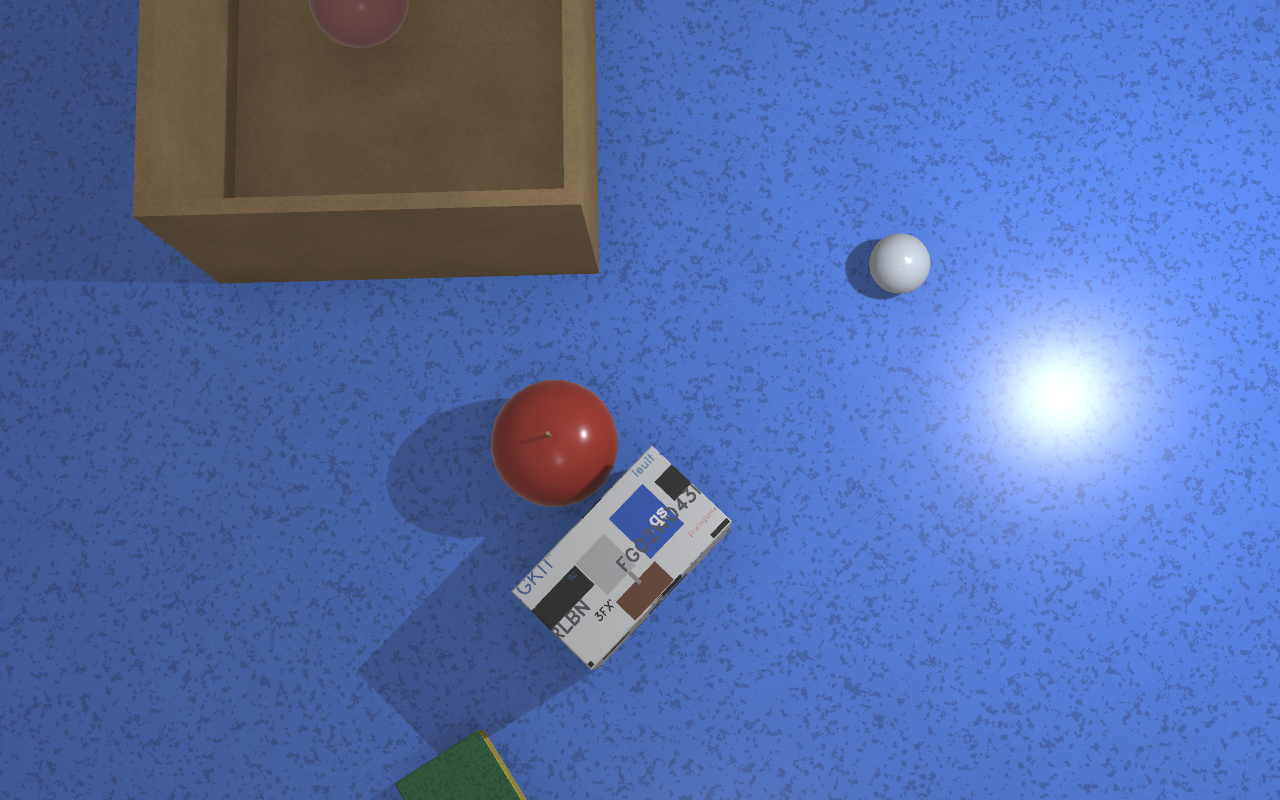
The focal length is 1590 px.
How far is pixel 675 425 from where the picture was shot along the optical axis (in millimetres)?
1059

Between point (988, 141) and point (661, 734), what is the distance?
45.5cm

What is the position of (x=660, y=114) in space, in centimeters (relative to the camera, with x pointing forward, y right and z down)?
(109.3, 1.4, -19.7)

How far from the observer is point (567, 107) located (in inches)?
36.16

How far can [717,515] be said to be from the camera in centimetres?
96.6

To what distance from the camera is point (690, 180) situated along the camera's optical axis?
1.085 m

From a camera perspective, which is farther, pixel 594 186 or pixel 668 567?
pixel 594 186

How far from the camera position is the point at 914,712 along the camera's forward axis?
1024 mm

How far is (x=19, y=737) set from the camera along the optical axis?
3.421ft

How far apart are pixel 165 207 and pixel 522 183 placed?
0.851ft

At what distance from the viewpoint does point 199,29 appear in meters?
1.022

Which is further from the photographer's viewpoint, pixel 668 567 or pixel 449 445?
pixel 449 445

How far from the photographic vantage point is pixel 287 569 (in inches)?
41.47

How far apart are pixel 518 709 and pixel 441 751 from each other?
0.057 meters

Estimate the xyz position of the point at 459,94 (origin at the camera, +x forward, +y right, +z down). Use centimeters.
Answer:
(109.7, -12.5, -21.1)

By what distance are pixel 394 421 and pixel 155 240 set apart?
211 millimetres

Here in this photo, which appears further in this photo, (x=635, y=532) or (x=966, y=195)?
(x=966, y=195)
